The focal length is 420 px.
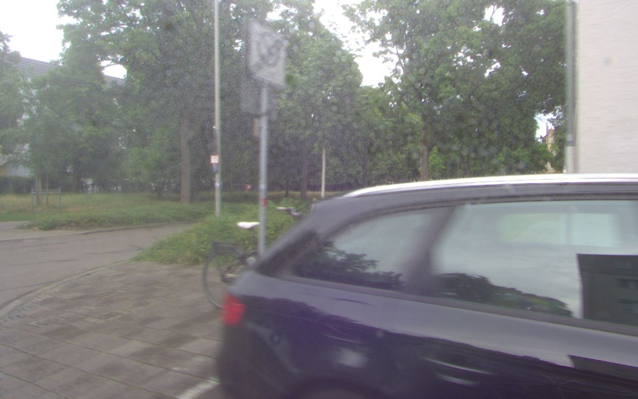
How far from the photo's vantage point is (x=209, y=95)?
21830mm

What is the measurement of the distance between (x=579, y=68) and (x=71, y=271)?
8847 mm

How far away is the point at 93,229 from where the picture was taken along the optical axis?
16.2 meters

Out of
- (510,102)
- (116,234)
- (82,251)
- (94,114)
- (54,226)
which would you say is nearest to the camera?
(82,251)

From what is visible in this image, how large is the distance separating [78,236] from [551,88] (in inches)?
704

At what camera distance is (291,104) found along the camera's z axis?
13.0 meters

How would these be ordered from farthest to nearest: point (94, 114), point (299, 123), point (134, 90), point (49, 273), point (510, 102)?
point (94, 114) > point (134, 90) > point (510, 102) > point (299, 123) > point (49, 273)

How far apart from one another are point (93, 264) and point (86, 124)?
27.2 meters

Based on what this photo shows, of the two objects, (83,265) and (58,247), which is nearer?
(83,265)

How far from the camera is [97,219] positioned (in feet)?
55.7

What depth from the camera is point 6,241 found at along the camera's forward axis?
43.2ft

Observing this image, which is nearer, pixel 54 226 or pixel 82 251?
pixel 82 251

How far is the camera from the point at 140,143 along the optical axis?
32427mm

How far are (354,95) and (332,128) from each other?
169 centimetres

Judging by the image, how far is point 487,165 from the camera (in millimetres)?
40139

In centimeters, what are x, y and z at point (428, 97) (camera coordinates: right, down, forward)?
(527, -469, 1981)

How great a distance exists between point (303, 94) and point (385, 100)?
25558 millimetres

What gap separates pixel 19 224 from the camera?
16.3 meters

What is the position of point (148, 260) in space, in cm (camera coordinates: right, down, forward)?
(-350, 120, 893)

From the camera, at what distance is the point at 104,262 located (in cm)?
911

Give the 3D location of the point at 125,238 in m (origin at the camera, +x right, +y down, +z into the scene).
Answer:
(-5.84, 1.11, 13.08)

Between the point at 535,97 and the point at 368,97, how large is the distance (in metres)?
8.51

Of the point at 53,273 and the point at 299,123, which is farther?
the point at 299,123
